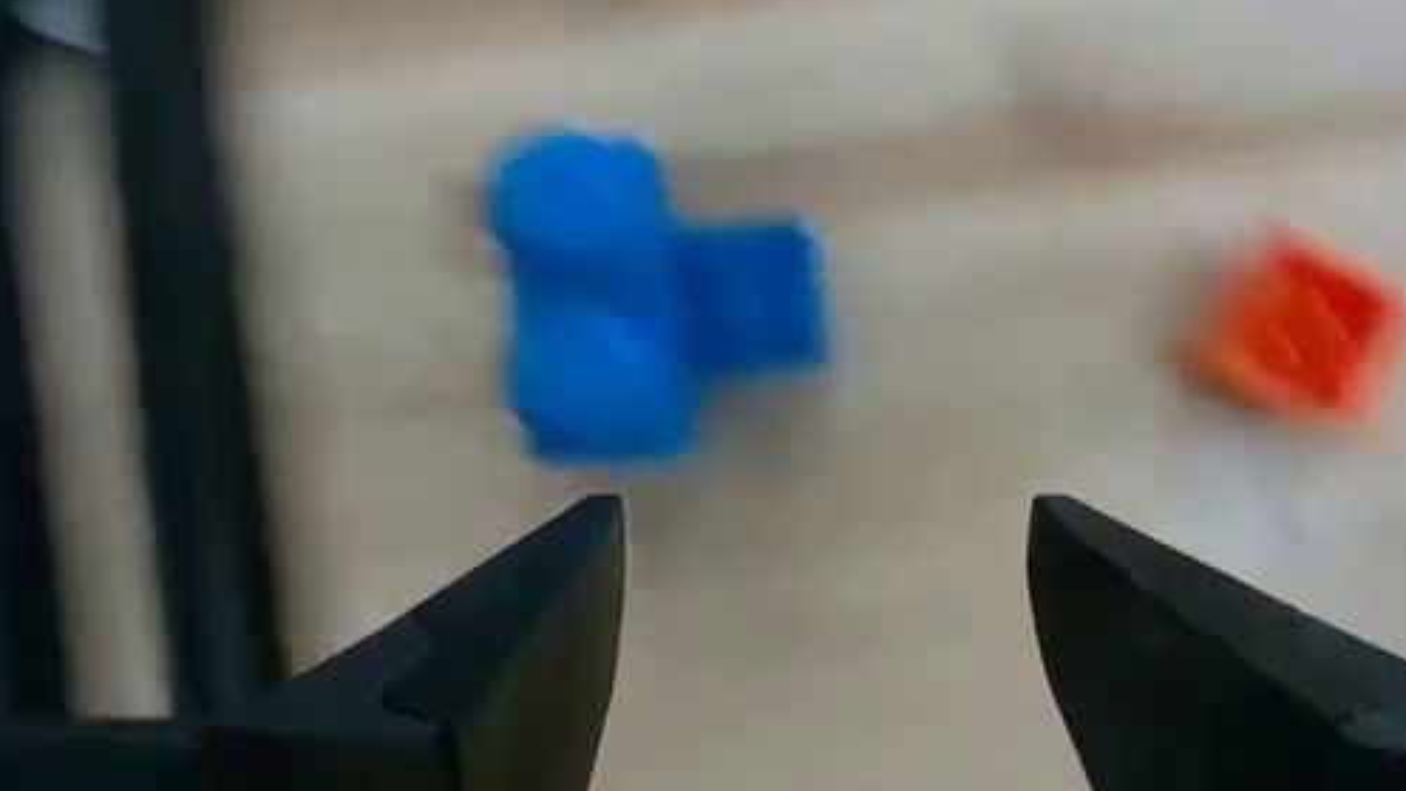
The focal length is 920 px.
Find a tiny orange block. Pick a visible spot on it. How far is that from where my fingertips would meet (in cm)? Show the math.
Where the fingertips would meet: pixel (836, 543), depth ≈ 11.0 cm
Tiny orange block: pixel (1294, 330), depth ≈ 19.4 cm
Ahead = object depth − fingertip depth = 19.4 − 11.0 = 8.4 cm
Right of the fingertips ≈ 10.5 cm
Down from the fingertips ≈ -3.0 cm
Total distance = √(ahead² + right² + down²) = √(8.4² + 10.5² + (-3.0)²) = 13.8 cm
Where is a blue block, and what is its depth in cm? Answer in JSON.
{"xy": [633, 290], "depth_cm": 16.9}
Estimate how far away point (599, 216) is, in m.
0.165
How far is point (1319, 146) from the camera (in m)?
0.217
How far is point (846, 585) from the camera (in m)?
0.217
